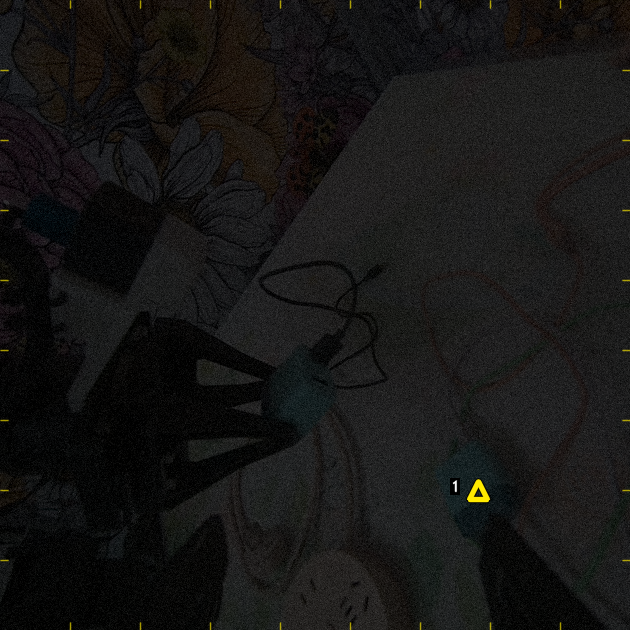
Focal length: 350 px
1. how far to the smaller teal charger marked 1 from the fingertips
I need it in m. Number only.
0.157
